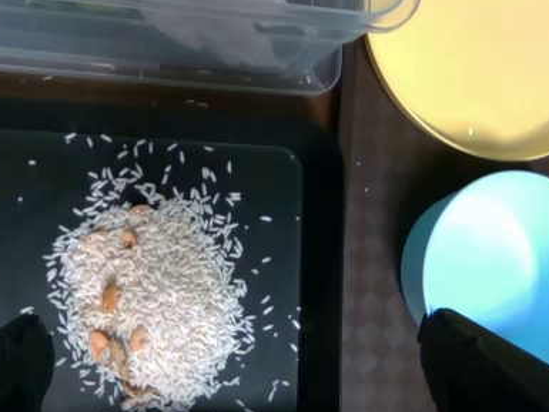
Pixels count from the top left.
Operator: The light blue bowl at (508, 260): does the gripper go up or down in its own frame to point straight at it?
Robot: down
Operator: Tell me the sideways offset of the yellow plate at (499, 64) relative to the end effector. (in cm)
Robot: right 18.2
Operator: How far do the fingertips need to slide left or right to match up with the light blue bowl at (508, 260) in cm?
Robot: right 17.8
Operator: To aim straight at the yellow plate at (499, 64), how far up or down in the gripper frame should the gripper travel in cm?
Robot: up 0.1
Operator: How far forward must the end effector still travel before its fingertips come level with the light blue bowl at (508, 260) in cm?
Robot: 17.0
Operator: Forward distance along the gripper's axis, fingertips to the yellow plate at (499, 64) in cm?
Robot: 24.3
